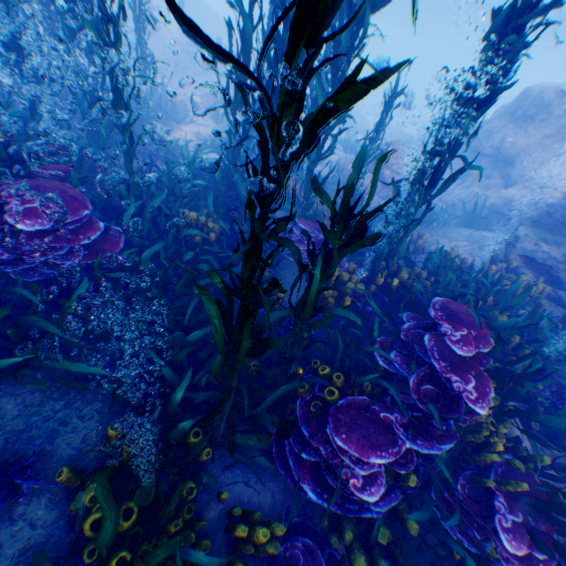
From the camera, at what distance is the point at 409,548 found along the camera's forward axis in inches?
118

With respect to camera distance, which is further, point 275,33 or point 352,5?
point 352,5

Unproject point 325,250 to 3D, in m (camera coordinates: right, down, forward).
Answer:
(0.40, -0.31, 2.71)

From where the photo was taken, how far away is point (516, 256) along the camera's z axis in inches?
276

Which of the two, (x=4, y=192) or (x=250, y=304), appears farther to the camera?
(x=4, y=192)

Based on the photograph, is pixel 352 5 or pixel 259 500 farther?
pixel 352 5

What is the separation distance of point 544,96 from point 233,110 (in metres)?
13.3

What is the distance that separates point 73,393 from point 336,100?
3.74 metres

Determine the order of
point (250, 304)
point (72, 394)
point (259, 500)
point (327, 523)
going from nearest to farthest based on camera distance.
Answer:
1. point (250, 304)
2. point (327, 523)
3. point (72, 394)
4. point (259, 500)

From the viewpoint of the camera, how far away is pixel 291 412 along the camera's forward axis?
3609 millimetres

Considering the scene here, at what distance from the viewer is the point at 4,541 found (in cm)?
232

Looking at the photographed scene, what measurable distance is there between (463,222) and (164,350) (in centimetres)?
1103

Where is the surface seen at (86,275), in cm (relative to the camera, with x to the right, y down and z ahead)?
(-247, -9, 355)

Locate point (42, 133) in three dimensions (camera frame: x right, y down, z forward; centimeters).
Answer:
(-460, -284, 540)

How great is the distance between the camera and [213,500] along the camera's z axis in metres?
3.19

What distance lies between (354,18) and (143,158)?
814cm

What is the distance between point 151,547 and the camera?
7.30 ft

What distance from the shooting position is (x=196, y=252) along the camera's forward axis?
15.3ft

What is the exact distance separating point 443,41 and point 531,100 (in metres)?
56.6

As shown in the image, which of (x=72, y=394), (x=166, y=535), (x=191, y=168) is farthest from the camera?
(x=191, y=168)

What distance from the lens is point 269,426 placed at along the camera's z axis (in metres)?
3.31

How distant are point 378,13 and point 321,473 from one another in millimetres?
64124

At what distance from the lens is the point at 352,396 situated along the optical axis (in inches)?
137
